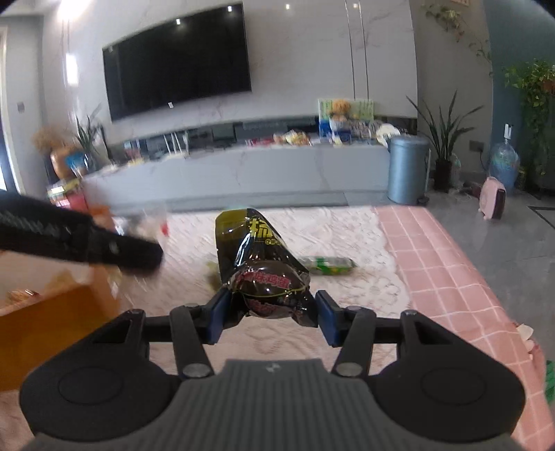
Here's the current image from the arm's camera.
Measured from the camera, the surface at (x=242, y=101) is 1.69 m away.
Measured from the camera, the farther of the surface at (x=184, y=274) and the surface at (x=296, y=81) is the surface at (x=296, y=81).
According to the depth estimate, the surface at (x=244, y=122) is 1.80 m from the camera.
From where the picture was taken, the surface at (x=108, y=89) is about 1.57 m away.
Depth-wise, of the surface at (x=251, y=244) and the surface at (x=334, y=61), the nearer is the surface at (x=251, y=244).
